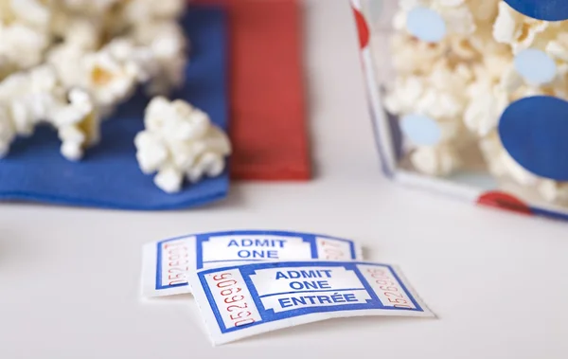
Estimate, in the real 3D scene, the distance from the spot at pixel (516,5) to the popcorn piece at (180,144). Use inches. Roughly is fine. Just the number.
4
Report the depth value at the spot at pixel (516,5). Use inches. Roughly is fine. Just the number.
12
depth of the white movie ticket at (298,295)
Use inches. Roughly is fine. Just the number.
11
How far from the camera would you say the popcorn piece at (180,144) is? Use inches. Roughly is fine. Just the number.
13
